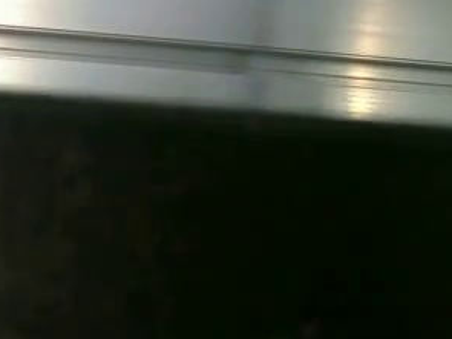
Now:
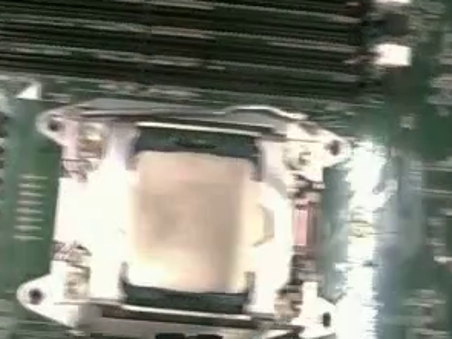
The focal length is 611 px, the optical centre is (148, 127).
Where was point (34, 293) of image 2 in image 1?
out of view
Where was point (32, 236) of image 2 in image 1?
out of view
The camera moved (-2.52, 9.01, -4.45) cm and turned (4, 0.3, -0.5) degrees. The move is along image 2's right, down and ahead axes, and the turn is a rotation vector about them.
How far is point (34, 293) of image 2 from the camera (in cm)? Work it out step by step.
In image 1: out of view, so can't triangulate
Depth ~ 19.2 cm
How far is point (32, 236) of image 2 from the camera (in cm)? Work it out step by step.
In image 1: out of view, so can't triangulate
Depth ~ 19.6 cm
